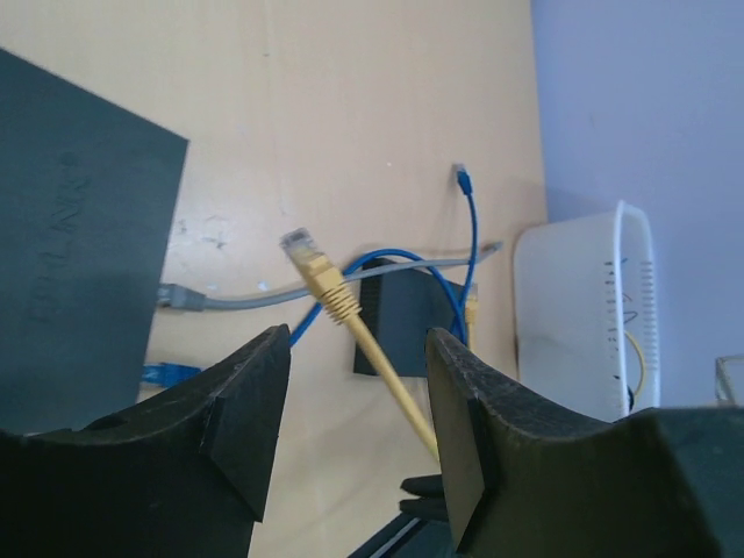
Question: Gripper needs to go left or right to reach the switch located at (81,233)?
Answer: Left.

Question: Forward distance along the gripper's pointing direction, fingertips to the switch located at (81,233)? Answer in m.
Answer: About 0.069 m.

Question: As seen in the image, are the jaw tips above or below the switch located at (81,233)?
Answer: Below.

